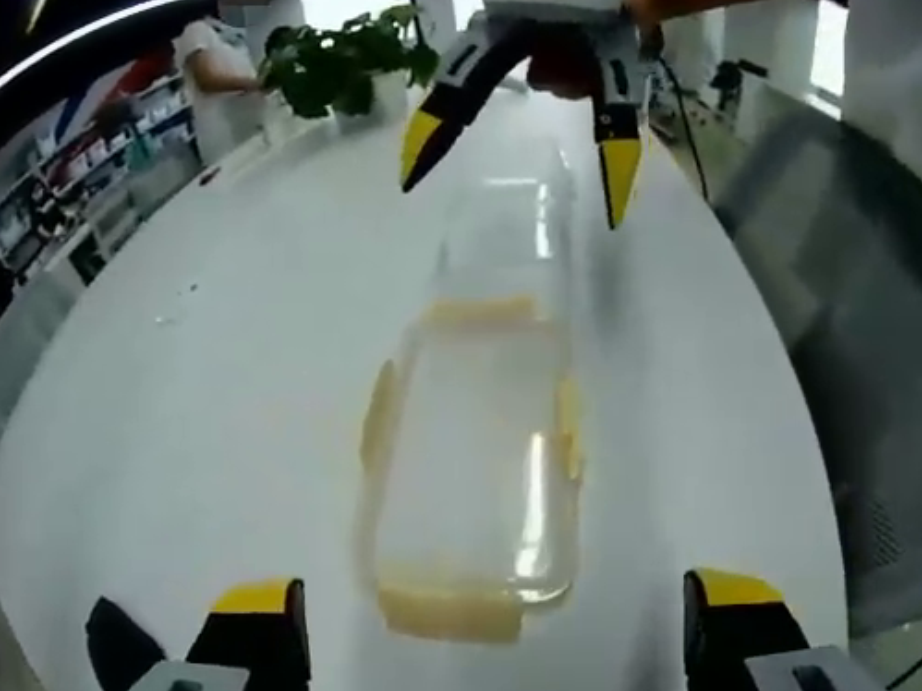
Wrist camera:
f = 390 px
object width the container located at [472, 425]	0.122 metres
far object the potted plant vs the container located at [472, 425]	the potted plant
